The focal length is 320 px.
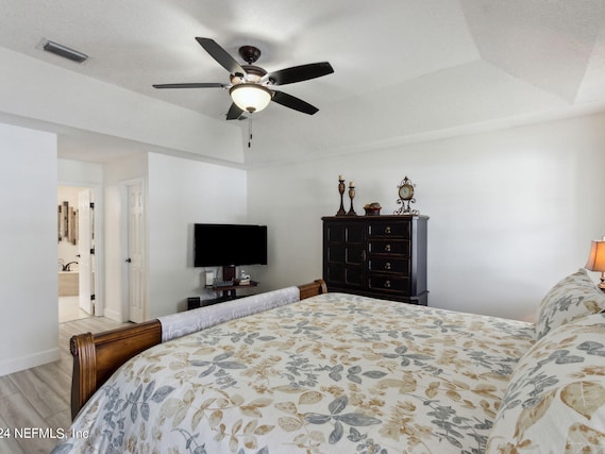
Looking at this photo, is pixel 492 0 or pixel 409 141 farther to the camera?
pixel 409 141

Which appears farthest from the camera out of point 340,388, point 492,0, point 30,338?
point 30,338

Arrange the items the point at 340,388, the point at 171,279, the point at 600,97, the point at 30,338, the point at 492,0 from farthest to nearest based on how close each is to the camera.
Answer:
the point at 171,279 > the point at 30,338 > the point at 600,97 > the point at 492,0 > the point at 340,388

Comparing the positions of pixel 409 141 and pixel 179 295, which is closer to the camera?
pixel 409 141

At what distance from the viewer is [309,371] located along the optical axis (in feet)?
4.19

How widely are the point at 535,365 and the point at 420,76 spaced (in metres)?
2.72

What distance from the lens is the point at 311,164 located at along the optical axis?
479 cm

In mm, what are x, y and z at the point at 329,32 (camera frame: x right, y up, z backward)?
(195, 1410, -2290)

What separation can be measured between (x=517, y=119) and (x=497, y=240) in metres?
1.23

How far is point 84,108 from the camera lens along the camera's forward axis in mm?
3144

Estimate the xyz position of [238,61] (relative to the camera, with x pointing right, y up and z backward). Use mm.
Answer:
(-535, 1400, -2691)

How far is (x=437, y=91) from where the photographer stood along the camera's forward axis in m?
3.01

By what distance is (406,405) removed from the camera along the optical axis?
3.32 feet

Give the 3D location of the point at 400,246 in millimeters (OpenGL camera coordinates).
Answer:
(1047, -204, -3349)

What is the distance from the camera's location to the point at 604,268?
2.30 meters

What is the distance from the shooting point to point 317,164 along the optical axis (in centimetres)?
472

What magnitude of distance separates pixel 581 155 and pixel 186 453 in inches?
150

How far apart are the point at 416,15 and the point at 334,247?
2440 millimetres

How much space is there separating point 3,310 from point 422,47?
452 cm

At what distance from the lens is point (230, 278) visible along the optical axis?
490cm

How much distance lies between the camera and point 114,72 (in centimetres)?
293

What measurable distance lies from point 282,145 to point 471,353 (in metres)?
3.71
